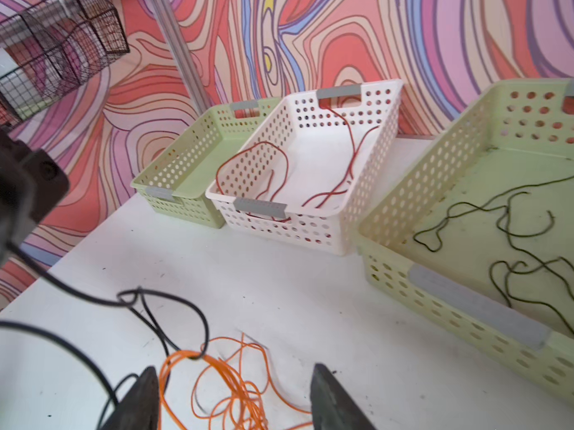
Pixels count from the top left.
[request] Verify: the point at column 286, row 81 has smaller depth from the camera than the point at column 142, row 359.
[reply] Nope
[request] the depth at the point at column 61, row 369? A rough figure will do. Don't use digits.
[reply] Three hundred forty-six millimetres
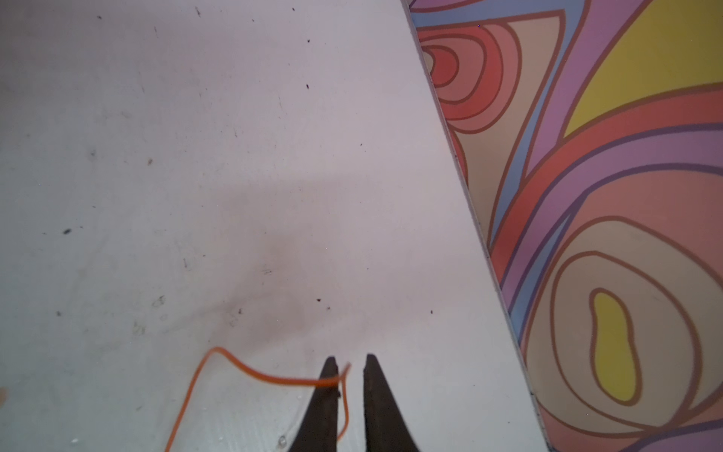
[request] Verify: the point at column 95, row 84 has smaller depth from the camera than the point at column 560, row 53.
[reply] Yep
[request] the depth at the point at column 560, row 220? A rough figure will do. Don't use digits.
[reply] Two hundred thirty-nine millimetres
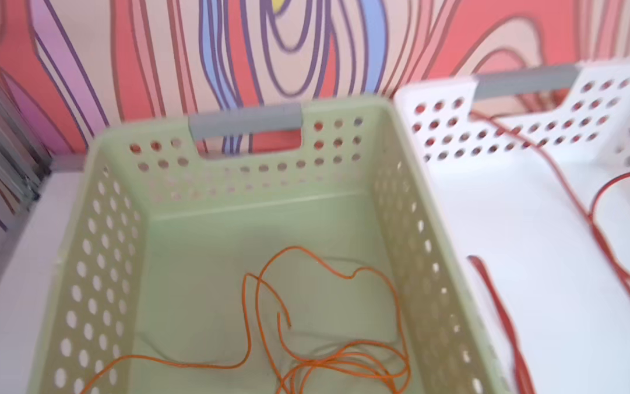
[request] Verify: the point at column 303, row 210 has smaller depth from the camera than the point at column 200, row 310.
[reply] Nope
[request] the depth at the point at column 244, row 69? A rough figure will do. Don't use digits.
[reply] Three hundred forty-seven millimetres
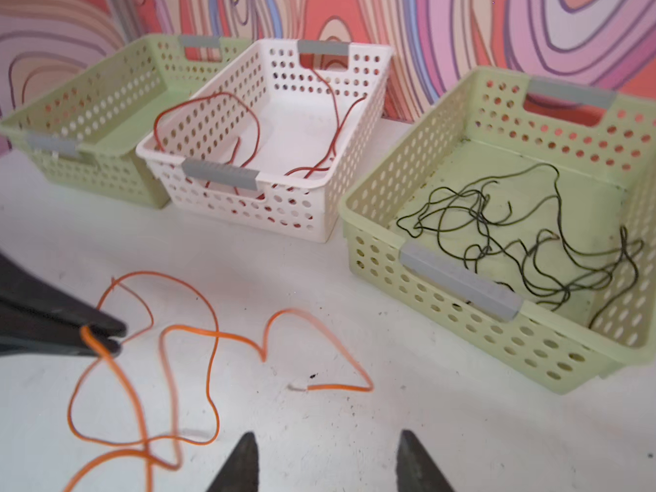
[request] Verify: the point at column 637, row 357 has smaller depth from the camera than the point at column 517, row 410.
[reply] Yep
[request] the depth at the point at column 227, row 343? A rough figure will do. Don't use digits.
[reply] Two hundred eighty-two millimetres
